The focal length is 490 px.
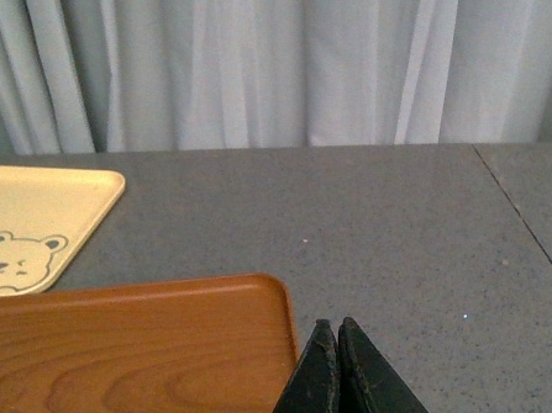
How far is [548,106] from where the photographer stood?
681 mm

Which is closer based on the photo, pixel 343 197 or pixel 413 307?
pixel 413 307

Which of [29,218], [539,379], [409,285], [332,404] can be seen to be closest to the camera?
[332,404]

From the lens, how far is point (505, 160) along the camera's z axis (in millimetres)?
636

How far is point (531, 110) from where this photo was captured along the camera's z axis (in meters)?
0.672

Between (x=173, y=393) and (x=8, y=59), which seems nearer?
(x=173, y=393)

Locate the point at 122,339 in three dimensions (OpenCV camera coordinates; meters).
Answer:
(-0.124, 0.109, 0.401)

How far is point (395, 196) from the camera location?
57.2cm

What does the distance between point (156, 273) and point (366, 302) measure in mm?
200

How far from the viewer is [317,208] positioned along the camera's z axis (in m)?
0.555

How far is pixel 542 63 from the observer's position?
0.635 m

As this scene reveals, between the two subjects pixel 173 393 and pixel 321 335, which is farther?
pixel 173 393

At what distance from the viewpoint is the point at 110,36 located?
60.5 cm

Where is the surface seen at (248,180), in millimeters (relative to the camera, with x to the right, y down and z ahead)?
(-33, -32, 615)

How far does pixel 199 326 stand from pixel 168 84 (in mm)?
366

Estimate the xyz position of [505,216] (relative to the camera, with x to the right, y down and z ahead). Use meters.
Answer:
(0.253, 0.011, 0.530)

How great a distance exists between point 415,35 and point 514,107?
0.190m

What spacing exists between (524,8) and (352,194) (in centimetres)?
29.4

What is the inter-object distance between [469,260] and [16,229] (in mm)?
476

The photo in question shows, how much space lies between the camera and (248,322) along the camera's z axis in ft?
1.348

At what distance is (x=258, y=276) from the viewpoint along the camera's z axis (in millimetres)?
446

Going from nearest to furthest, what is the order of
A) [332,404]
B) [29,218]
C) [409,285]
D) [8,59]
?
[332,404], [409,285], [29,218], [8,59]

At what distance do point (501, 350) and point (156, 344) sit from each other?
27.5 centimetres
